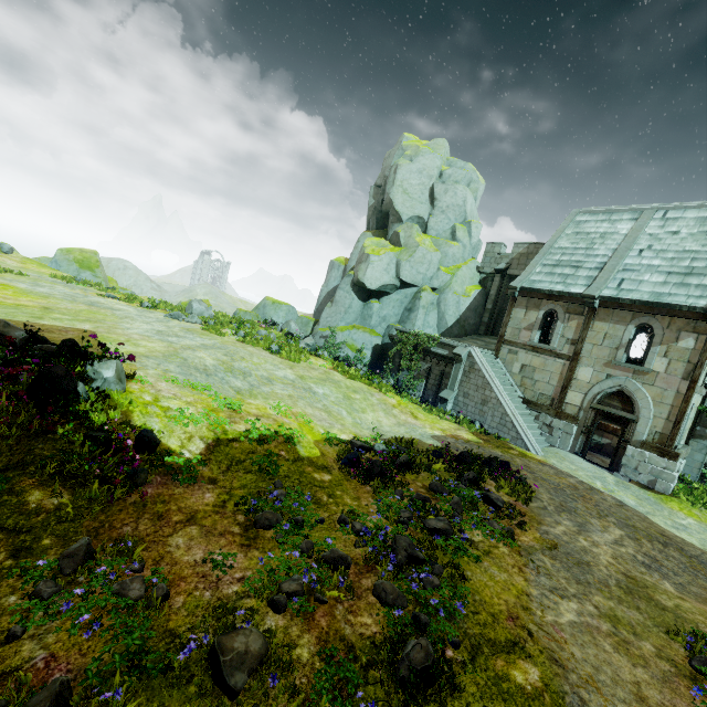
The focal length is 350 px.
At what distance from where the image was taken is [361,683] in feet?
13.1

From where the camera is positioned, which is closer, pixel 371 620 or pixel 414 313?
pixel 371 620

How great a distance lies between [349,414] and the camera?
1393 centimetres

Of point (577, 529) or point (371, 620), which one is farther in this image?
point (577, 529)

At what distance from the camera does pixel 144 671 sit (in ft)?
12.0

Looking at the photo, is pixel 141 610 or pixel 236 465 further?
pixel 236 465

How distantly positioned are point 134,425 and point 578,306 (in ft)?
62.4

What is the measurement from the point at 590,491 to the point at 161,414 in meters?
14.2

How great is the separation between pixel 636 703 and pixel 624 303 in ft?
51.0

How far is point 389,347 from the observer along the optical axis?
25094 millimetres

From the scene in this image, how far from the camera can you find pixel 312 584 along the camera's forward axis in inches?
209

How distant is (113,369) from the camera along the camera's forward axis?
7234mm

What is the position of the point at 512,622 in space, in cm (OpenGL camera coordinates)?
(251, -426, -560)

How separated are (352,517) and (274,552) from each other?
193 centimetres

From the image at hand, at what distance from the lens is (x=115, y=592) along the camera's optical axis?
431cm

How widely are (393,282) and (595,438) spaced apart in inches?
586

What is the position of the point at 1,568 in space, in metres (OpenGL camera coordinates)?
(-4.32, -2.64, -4.34)

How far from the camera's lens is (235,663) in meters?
3.77

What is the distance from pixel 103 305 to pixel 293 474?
15.2 metres

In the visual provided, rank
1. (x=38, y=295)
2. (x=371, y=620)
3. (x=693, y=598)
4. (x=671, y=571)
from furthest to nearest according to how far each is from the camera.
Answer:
(x=38, y=295), (x=671, y=571), (x=693, y=598), (x=371, y=620)

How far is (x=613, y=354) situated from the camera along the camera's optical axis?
16.1m

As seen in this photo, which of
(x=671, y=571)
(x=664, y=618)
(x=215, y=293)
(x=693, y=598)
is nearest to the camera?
(x=664, y=618)

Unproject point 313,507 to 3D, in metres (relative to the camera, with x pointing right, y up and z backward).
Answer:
(-0.83, -3.17, -7.28)
